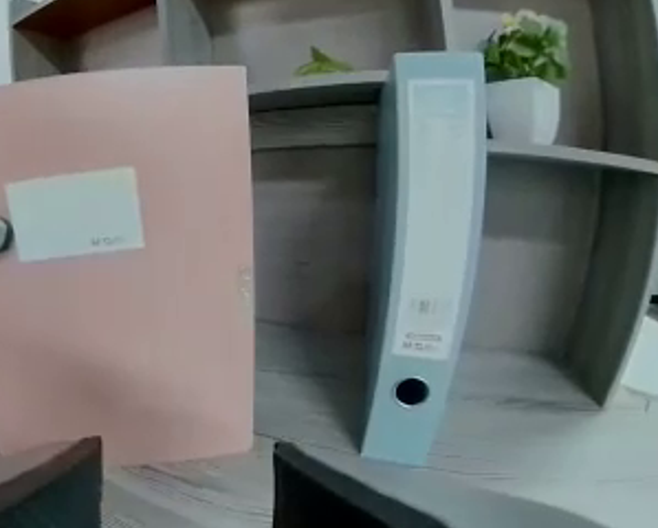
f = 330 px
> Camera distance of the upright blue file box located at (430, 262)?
24.5 centimeters
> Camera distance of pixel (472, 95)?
21.5 centimeters
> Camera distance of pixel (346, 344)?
50.7 centimeters
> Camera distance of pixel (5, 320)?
15.2 centimeters
